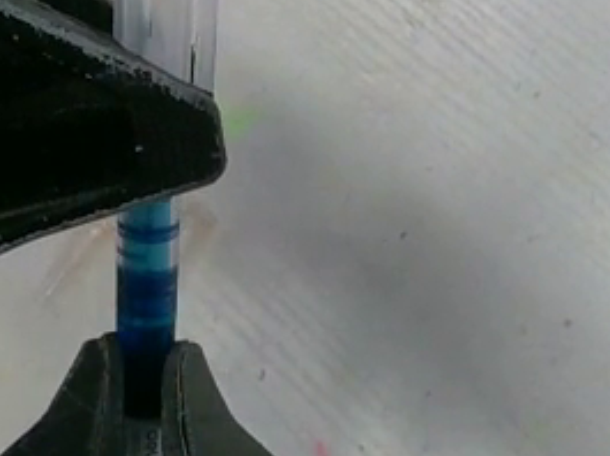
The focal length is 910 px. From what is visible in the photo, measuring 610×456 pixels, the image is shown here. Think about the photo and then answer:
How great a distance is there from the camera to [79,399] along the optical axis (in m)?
0.11

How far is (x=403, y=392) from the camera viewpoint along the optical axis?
0.24m

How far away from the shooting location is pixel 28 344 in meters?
0.27

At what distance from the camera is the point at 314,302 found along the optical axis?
0.25m

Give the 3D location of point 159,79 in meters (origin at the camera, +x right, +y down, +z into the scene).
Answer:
(-0.019, -0.020, 0.118)

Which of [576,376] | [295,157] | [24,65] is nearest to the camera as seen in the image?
[24,65]

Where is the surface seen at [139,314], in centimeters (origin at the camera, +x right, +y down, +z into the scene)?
(-2.5, 1.3, 13.7)

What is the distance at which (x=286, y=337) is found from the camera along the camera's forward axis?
0.25 meters

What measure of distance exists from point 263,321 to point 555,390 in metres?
0.07

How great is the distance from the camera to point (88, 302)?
267 millimetres

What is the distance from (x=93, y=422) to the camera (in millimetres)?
104

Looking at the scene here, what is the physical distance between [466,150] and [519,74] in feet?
0.07

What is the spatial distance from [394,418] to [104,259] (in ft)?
0.31

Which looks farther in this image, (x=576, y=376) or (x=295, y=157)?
(x=295, y=157)

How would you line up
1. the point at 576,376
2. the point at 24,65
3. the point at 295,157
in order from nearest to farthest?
1. the point at 24,65
2. the point at 576,376
3. the point at 295,157

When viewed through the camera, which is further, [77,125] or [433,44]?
[433,44]

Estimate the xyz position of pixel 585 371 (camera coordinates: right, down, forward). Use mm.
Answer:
(66, 34, 230)

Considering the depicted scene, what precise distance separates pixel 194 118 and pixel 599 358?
0.470 feet

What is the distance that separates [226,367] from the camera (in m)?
0.25

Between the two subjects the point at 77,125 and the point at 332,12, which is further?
the point at 332,12

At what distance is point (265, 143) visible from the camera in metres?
0.25

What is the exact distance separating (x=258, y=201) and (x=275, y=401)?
55 mm
